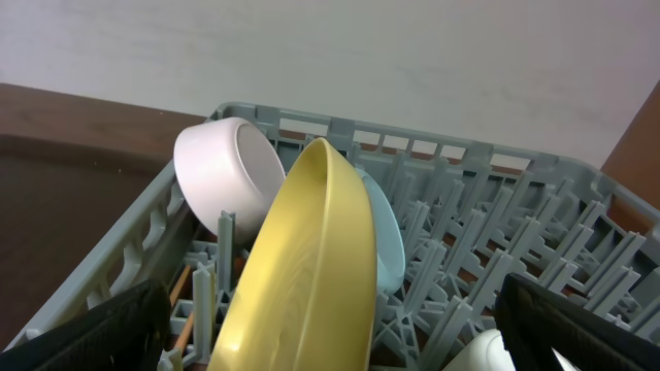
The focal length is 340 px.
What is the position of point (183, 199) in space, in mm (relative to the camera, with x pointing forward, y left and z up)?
(290, 125, -13)

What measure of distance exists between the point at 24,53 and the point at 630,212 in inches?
35.75

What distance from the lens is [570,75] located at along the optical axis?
558 mm

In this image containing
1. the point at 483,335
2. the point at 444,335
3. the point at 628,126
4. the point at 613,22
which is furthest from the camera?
the point at 628,126

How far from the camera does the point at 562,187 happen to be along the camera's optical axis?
0.451 m

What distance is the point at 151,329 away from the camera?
0.269 feet

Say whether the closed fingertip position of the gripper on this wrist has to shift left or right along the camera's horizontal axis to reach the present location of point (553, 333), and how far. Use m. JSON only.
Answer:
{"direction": "right", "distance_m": 0.049}

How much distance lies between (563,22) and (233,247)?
59.8cm

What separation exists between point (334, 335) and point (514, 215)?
18.76 inches

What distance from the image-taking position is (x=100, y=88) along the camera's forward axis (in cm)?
58.3

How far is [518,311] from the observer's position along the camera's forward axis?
8.2 centimetres

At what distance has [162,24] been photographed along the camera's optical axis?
53.1 cm

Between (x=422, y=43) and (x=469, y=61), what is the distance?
0.283 feet

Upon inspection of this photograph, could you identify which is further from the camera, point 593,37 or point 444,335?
point 593,37

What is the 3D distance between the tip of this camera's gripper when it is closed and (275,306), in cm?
11.3

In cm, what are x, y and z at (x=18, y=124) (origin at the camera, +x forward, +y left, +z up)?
(46.7, 43.4, 8.4)

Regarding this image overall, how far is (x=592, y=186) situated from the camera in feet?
1.397

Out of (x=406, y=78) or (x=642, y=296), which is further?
(x=406, y=78)

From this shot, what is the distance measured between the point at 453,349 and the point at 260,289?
0.164 meters

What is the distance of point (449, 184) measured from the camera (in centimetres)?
45.7

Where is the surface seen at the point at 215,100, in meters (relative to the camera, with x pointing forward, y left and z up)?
(0.591, 0.198, 0.148)

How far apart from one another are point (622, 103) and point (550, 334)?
71.2 cm

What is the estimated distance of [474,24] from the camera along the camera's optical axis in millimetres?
523

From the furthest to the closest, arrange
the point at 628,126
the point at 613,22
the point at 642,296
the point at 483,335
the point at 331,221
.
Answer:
the point at 628,126 → the point at 613,22 → the point at 642,296 → the point at 483,335 → the point at 331,221

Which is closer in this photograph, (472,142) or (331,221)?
(331,221)

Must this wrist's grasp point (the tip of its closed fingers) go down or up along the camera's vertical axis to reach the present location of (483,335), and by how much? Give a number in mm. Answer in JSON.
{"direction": "down", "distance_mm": 43}

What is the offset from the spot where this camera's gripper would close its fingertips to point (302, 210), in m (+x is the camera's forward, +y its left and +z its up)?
(0.102, 0.014, 0.019)
